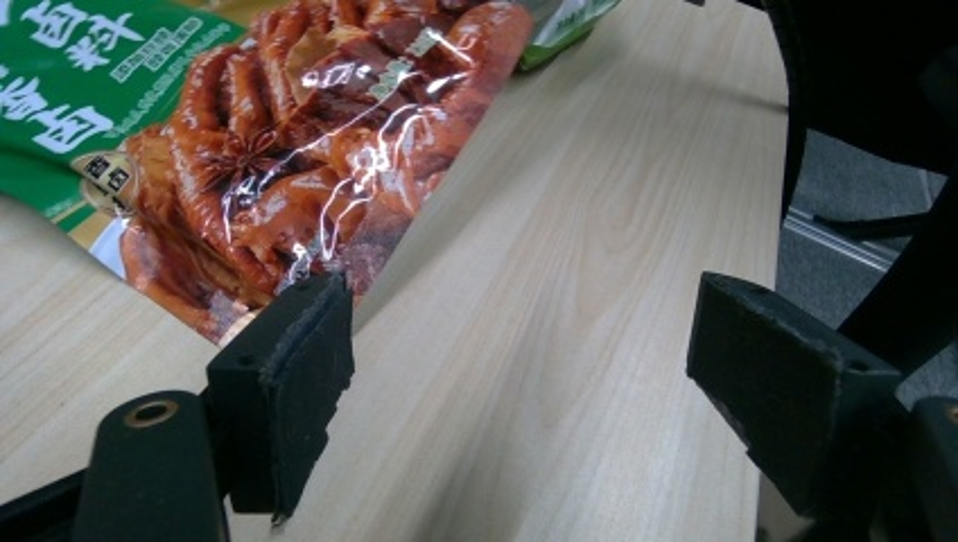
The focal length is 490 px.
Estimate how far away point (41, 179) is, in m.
0.162
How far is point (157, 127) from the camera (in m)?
0.170
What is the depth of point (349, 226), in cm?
16.4
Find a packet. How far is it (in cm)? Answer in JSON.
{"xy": [281, 136], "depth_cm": 16.8}
